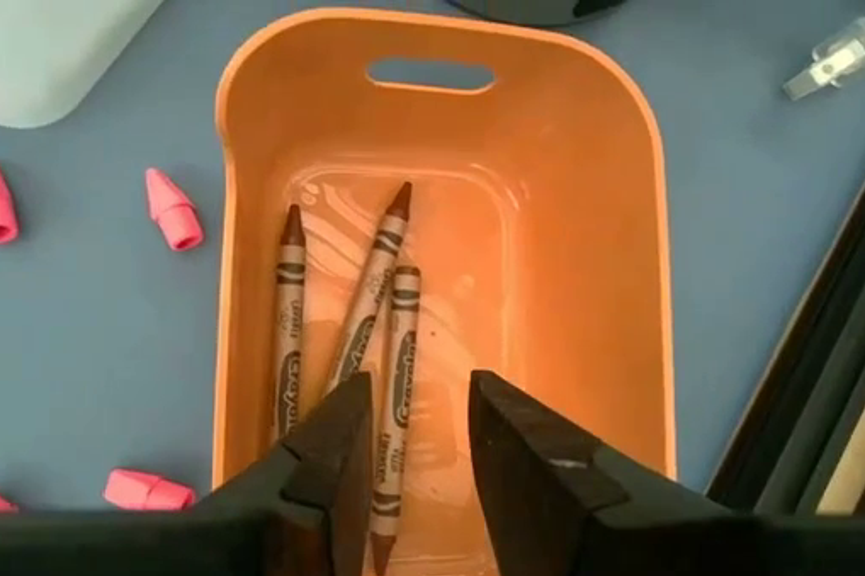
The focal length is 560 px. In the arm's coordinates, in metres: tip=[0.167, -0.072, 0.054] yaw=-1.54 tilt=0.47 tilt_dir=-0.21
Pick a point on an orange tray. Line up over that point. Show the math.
Orange tray: pixel (631, 271)
Going straight down, the gripper lands at: (387, 382)
Offset right in the image ~ 0.055 m
Offset up in the image ~ 0.028 m
Image right, in the arm's axes = (cos(yaw), sin(yaw)) = (cos(-1.54), sin(-1.54)) = (0.031, -1.000)
Image up, in the arm's axes = (-sin(yaw), cos(yaw)) = (1.000, 0.031)
Move = offset right * image right + offset up * image up = 0.055 * (0.031, -1.000) + 0.028 * (1.000, 0.031) = (0.030, -0.054) m
Target = tip + move = (0.167, -0.072) + (0.030, -0.054) = (0.197, -0.126) m
Distance to move = sqrt(0.030**2 + (-0.054)**2) = 0.062 m
Lined up to begin with (within 0.02 m)? 0.062 >= 0.02, so no
